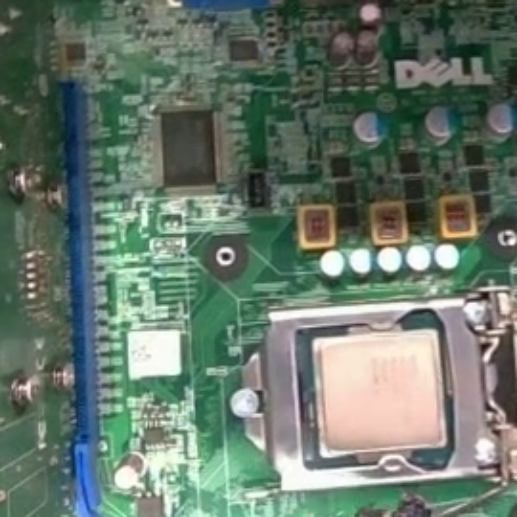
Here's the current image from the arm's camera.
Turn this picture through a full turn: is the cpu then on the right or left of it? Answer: Right.
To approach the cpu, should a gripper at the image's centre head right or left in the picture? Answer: Right.
